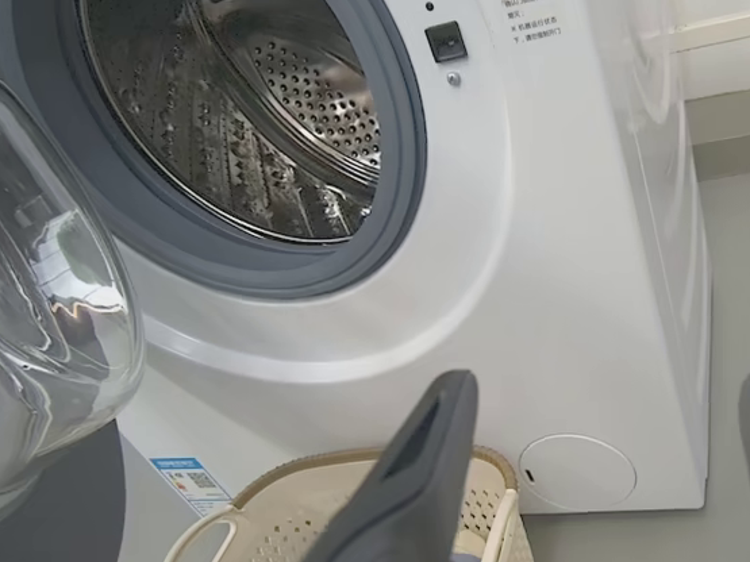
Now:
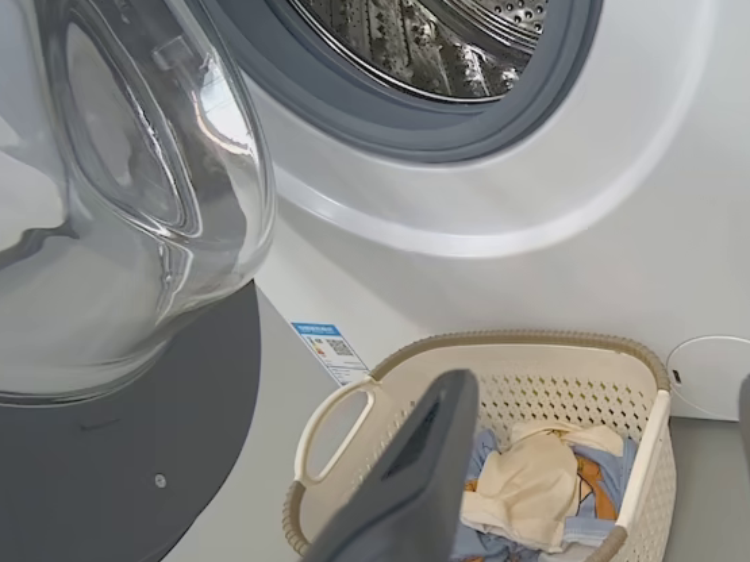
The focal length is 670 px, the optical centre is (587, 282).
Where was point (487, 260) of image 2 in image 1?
[344, 383]
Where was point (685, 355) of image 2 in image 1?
[534, 455]
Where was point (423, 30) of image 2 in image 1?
[283, 174]
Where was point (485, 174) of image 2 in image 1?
[340, 305]
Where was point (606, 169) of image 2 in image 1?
[446, 296]
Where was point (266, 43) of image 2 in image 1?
[127, 198]
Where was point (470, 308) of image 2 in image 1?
[332, 431]
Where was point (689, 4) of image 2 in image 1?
[498, 164]
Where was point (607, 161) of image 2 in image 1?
[446, 289]
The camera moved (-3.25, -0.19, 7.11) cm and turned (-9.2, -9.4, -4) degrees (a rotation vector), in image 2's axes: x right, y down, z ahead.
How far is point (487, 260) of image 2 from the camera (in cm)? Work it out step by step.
In image 1: (344, 383)
Lens distortion: small
Without the rotation = (344, 383) rotated by (9.2, 9.4, 4) degrees = (462, 260)
Shift in x = 462 − 487 = -25 px
Pixels from centre = 462 − 587 = -125 px
Depth = (focal length × move right − pixels from centre × move ahead) ÷ shift = (670 × (-3.25) − (-125) × 7.11) ÷ (-25) = (-2177.5 − (-888.75)) ÷ (-25) = -1288.75 ÷ (-25) = 51.5 cm
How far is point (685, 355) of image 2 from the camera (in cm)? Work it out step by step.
In image 1: (534, 455)
Lens distortion: small
Without the rotation = (534, 455) rotated by (9.2, 9.4, 4) degrees = (636, 344)
Shift in x = 636 − 685 = -49 px
Pixels from centre = 636 − 587 = 49 px
Depth = (focal length × move right − pixels from centre × move ahead) ÷ shift = (670 × (-3.25) − 49 × 7.11) ÷ (-49) = (-2177.5 − 348.39) ÷ (-49) = -2525.89 ÷ (-49) = 51.5 cm
